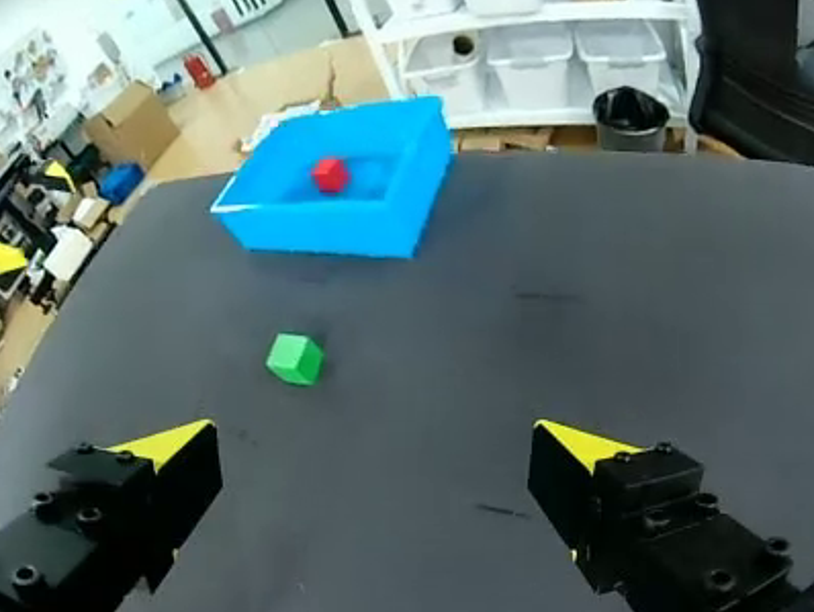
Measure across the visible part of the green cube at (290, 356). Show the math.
Physical size ≈ 4.3 cm
Opposite edges: (270, 350), (320, 367)
Size in pixels = √((320 − 270)² + (367 − 350)²) = 53 px
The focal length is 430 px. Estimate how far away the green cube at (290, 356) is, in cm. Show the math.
Distance = focal length × physical size ÷ size in pixels = 430 × 4.3 ÷ 53 = 34.9 cm
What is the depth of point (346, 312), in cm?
37.5
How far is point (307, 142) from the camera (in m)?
0.527
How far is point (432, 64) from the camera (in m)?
1.503
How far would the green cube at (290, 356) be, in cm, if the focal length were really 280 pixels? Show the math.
Distance = focal length × physical size ÷ size in pixels = 280 × 4.3 ÷ 53 = 22.7 cm
